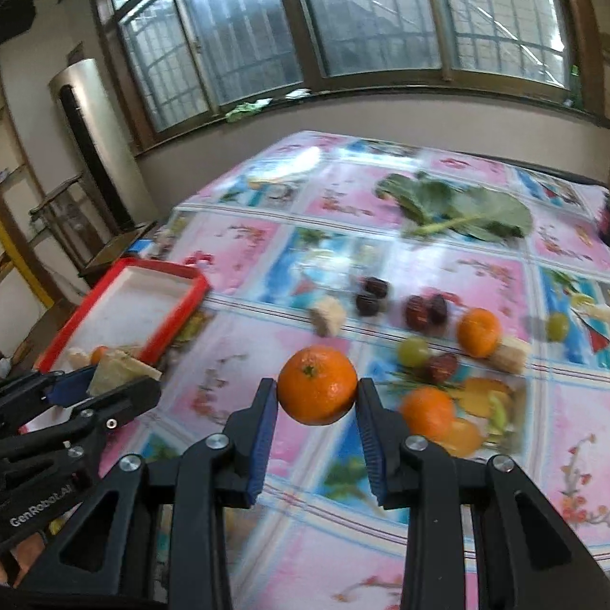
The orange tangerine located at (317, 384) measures 3.1 centimeters across.
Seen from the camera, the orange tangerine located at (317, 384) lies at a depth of 10.9 centimeters.
